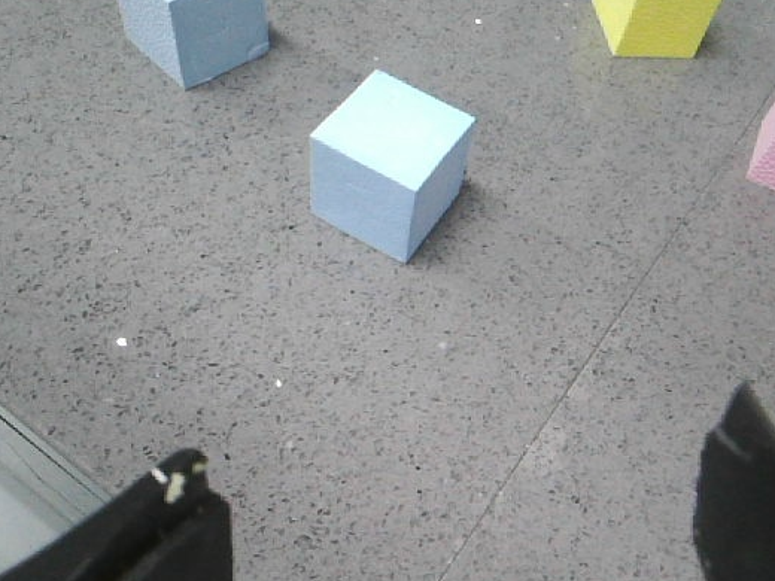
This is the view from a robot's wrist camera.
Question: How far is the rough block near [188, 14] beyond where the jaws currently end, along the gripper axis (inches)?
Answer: 12.9 in in the pointing direction.

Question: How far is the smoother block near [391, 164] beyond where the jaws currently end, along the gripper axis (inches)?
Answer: 9.6 in in the pointing direction.

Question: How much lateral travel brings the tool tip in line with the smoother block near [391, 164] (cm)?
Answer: Something like 2.9 cm left.

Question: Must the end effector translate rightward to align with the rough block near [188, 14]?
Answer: No.

